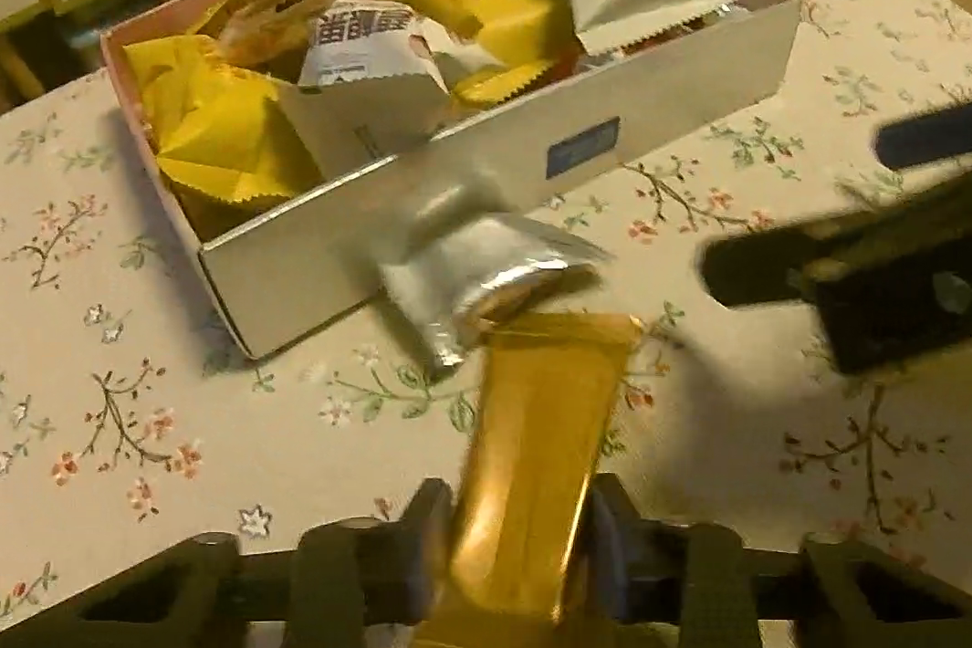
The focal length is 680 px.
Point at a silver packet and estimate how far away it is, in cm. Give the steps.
Location: (470, 278)
Endpoints: (408, 321), (555, 228)
Size in pixels = √((555 - 408)² + (321 - 228)²) = 174 px
Physical size ≈ 5.2 cm
Distance from the camera = focal length × physical size / size in pixels = 680 × 5.2 / 174 = 20.3 cm
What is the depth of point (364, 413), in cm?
18.9
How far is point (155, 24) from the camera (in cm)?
27.0
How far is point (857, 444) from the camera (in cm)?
17.3
